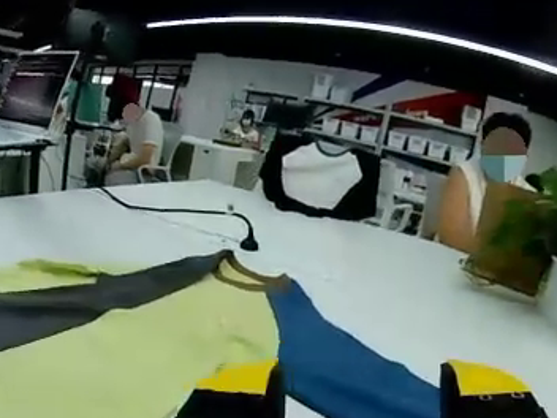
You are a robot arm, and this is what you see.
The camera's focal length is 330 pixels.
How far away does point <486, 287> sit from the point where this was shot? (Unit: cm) Around 64.5 cm.
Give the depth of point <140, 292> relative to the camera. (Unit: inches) Around 15.4 in.
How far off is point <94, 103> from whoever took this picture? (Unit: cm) Around 178.1 cm.
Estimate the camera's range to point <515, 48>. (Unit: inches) Around 112.5 in.
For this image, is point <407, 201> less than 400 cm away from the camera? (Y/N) Y.
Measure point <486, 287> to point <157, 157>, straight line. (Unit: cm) Around 235.8 cm.
